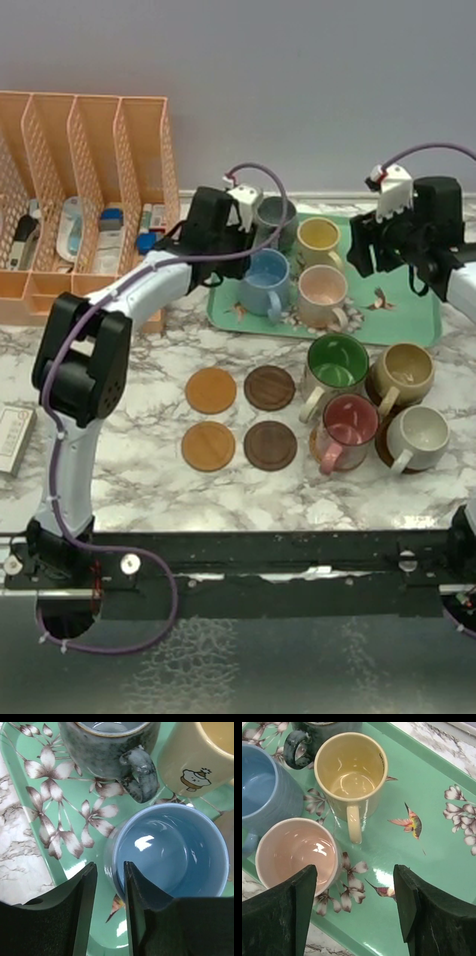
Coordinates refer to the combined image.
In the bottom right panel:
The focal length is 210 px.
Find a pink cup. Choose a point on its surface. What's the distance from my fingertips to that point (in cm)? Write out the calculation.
Where the fingertips would meet: pixel (354, 868), depth ≈ 14.9 cm
Pink cup: pixel (294, 855), depth ≈ 30.5 cm
Forward = object depth − fingertip depth = 30.5 − 14.9 = 15.6 cm
Right of the fingertips ≈ -9.5 cm
Down from the fingertips ≈ 0.0 cm
Total distance = √(forward² + right² + down²) = √(15.6² + (-9.5)² + 0.0²) = 18.3 cm
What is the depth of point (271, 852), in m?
0.237
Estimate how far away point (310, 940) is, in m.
0.297
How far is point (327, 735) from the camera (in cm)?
25.3
